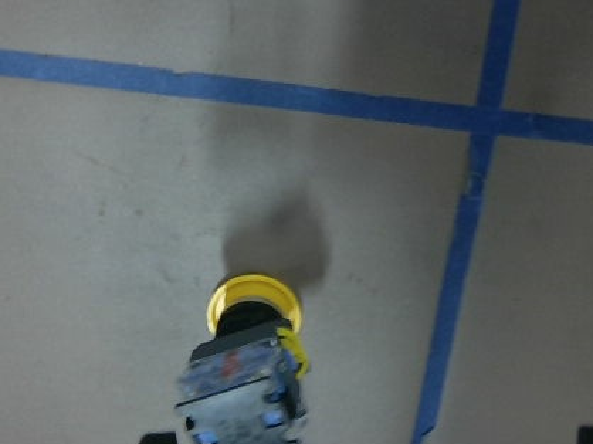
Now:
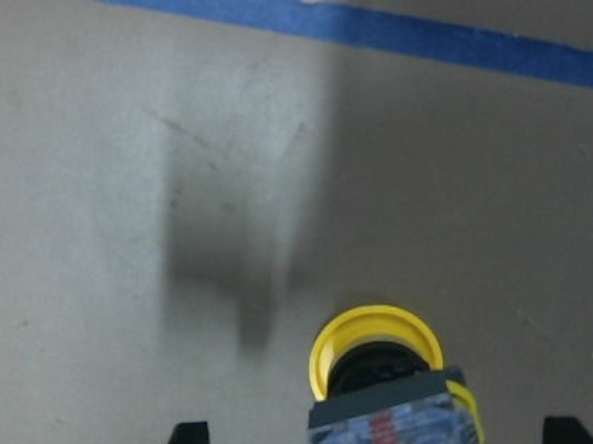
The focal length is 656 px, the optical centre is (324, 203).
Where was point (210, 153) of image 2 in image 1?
[122, 178]
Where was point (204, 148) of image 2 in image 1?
[118, 174]
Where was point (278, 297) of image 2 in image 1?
[182, 271]
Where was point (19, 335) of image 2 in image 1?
[5, 306]
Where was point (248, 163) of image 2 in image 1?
[150, 183]
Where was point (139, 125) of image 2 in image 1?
[71, 161]
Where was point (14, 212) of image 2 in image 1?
out of view
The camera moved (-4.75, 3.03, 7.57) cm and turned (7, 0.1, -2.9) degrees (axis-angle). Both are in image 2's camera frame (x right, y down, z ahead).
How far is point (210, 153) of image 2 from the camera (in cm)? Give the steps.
Match in image 1: (122, 178)
Lens distortion: small
With the camera's turn undone = (122, 178) rotated by (-7, -0.1, 2.9) degrees = (120, 248)
Shift in y = 248 − 153 = 95 px
Pixels from centre = 248 − 203 = 45 px
Depth = (focal length × move down − pixels from centre × move ahead) ÷ shift = (656 × 3.03 − 45 × 7.57) ÷ 95 = (1987.68 − 340.65) ÷ 95 = 1647.03 ÷ 95 = 17.3 cm
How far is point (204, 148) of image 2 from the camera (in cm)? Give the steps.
Match in image 1: (118, 174)
Lens distortion: small
With the camera's turn undone = (118, 174) rotated by (-7, -0.1, 2.9) degrees = (116, 244)
Shift in y = 244 − 148 = 96 px
Pixels from centre = 244 − 203 = 41 px
Depth = (focal length × move down − pixels from centre × move ahead) ÷ shift = (656 × 3.03 − 41 × 7.57) ÷ 96 = (1987.68 − 310.37) ÷ 96 = 1677.31 ÷ 96 = 17.5 cm
